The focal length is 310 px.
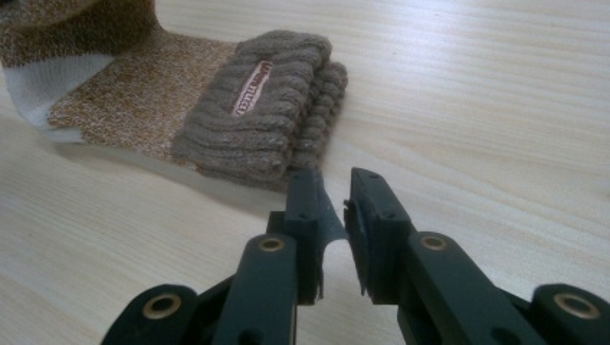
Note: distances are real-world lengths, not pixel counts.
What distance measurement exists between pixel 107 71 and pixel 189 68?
59mm

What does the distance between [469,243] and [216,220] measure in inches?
4.96

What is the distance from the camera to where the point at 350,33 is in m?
0.223

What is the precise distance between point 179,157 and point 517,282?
0.171m

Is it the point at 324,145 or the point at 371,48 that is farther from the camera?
the point at 371,48

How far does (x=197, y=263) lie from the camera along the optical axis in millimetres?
158

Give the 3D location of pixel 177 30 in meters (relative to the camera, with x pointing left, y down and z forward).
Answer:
(0.103, -0.115, 0.253)

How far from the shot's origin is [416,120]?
18.1cm

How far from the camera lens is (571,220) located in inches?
5.57

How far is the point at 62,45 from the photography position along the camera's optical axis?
0.189 m

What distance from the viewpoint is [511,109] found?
17.4cm

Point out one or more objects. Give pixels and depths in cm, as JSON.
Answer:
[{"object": "ribbed cuff", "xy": [259, 108], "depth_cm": 15.7}]

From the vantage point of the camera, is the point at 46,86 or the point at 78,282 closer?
the point at 78,282

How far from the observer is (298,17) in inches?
9.41

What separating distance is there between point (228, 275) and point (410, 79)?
156mm

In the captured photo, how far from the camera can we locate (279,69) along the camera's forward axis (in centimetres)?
16.3

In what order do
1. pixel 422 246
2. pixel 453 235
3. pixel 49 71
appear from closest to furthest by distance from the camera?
1. pixel 422 246
2. pixel 453 235
3. pixel 49 71

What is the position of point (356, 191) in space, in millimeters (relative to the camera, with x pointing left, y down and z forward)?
(-15, 6, 91)
